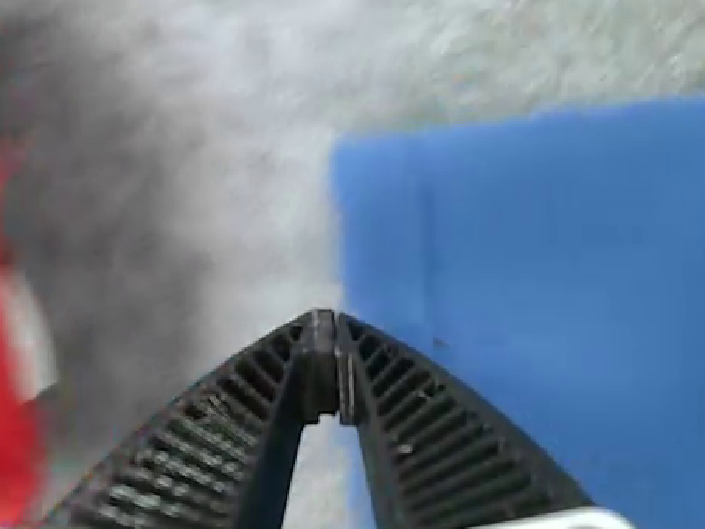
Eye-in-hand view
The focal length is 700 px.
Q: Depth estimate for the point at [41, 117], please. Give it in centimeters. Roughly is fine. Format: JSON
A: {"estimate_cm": 15}
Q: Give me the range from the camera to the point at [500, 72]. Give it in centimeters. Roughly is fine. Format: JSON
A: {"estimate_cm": 15}
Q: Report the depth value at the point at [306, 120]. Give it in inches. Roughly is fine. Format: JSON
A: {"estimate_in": 6}
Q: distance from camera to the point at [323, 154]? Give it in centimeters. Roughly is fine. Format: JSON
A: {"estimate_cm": 15}
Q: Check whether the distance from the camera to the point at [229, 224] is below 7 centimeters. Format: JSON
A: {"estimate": false}
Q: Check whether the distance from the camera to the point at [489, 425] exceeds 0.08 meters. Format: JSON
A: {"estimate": true}
